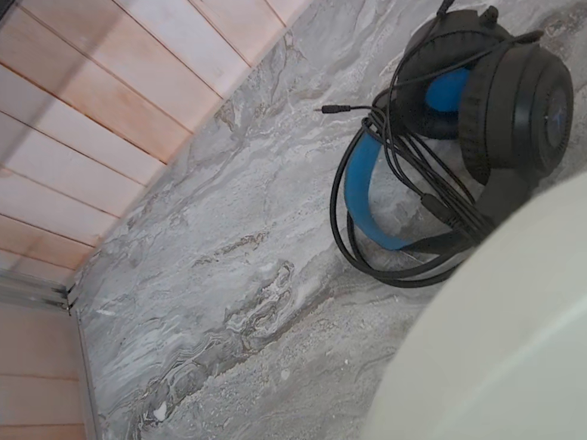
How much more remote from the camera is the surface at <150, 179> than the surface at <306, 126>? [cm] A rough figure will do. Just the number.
20
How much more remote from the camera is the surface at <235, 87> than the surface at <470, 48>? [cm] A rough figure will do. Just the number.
35
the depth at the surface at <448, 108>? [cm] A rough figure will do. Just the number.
34
